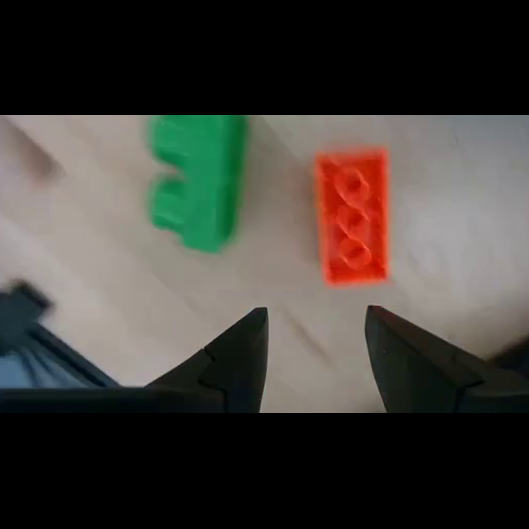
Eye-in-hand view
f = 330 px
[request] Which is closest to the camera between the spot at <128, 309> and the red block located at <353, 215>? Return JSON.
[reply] {"result": "red block located at <353, 215>"}
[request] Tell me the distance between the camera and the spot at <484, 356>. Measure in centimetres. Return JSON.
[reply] {"result_cm": 20.3}
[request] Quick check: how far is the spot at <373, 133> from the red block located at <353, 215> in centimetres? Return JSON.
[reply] {"result_cm": 4.3}
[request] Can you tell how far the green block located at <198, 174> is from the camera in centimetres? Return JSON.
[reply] {"result_cm": 14.1}
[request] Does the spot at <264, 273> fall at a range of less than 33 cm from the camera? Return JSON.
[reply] {"result": true}
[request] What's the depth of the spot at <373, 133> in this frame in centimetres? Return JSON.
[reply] {"result_cm": 15.8}
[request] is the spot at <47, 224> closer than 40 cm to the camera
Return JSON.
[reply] {"result": true}
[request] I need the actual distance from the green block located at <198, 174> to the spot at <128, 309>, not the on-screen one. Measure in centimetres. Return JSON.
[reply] {"result_cm": 10.9}
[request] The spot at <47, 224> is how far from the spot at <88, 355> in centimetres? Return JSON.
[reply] {"result_cm": 8.9}
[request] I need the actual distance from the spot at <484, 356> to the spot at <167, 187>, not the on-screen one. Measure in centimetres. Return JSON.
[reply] {"result_cm": 21.5}
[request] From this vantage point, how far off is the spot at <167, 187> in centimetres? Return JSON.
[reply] {"result_cm": 15.3}
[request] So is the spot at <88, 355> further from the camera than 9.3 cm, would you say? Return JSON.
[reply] {"result": true}
